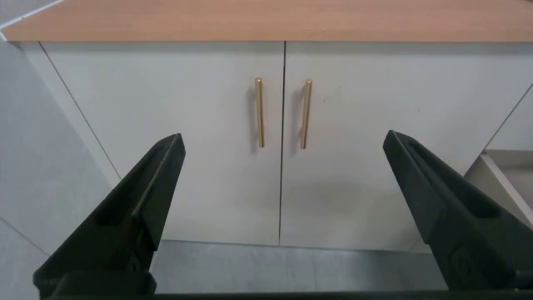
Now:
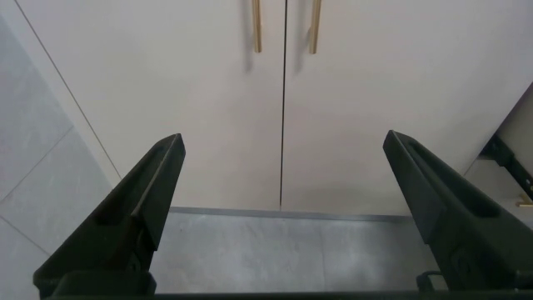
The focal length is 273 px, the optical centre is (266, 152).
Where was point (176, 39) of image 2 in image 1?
[198, 132]
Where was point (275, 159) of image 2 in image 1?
[274, 210]
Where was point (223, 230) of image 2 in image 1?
[230, 258]
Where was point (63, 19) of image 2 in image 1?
[110, 117]
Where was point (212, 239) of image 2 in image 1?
[221, 266]
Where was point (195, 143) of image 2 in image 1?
[209, 198]
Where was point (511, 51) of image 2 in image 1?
[456, 145]
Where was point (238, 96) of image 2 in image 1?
[245, 168]
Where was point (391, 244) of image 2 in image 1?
[374, 272]
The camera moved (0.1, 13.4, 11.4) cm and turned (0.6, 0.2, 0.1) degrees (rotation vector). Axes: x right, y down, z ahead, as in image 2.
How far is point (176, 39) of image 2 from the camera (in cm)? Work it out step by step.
In image 1: (198, 132)
Lens distortion: small
With the camera's turn undone = (198, 132) rotated by (-0.6, -0.2, -0.1) degrees = (197, 135)
Shift in y = 135 - 39 = 96 px
Pixels from centre = 135 - 152 = -17 px
Depth = (focal length * move down - pixels from centre * move ahead) / shift = (273 * 13.4 - (-17) * 11.4) / 96 = (3658.2 - (-193.8)) / 96 = 3852 / 96 = 40.1 cm
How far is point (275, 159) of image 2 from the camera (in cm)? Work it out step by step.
In image 1: (274, 210)
Lens distortion: small
With the camera's turn undone = (274, 210) rotated by (-0.6, -0.2, -0.1) degrees = (273, 213)
Shift in y = 213 - 159 = 54 px
Pixels from centre = 213 - 152 = 61 px
Depth = (focal length * move down - pixels from centre * move ahead) / shift = (273 * 13.4 - 61 * 11.4) / 54 = (3658.2 - 695.4) / 54 = 2962.8 / 54 = 54.9 cm
